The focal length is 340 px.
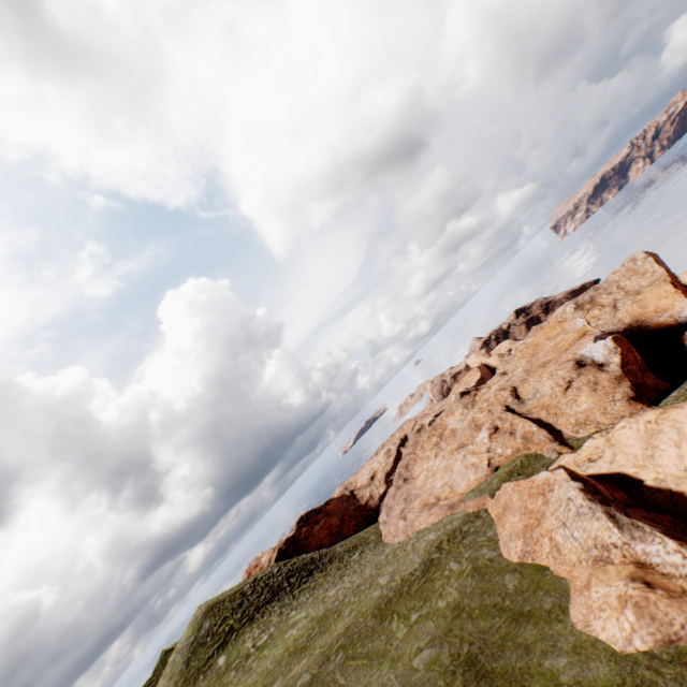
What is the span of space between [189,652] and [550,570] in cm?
3713

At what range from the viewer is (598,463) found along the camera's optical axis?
21.6 metres

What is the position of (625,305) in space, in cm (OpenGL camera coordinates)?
(4353, 589, -5306)

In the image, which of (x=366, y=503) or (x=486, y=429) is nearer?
(x=486, y=429)

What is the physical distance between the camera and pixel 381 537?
4088cm

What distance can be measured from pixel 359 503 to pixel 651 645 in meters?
58.2

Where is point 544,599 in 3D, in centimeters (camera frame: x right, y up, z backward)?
(853, -1085, -1456)

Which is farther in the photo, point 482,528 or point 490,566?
point 482,528

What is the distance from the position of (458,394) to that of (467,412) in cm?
509

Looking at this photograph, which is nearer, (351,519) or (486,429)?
(486,429)

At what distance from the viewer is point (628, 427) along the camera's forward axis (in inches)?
805

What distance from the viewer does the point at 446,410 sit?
65438 millimetres

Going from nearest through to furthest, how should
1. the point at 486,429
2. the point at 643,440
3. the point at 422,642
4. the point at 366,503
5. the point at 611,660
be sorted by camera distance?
the point at 611,660 < the point at 422,642 < the point at 643,440 < the point at 486,429 < the point at 366,503

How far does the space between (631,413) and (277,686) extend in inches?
1254

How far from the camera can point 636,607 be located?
1103 cm

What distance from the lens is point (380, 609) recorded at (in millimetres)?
21547

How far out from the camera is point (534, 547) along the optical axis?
17.8 metres

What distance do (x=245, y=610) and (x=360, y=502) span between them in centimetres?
3148

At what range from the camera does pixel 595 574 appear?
13.2 metres

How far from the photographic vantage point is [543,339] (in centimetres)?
5012

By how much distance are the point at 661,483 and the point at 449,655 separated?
1279 cm

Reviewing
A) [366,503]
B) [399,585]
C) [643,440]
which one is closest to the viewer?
[643,440]

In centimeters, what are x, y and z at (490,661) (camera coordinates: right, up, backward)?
(545, -1184, -1277)
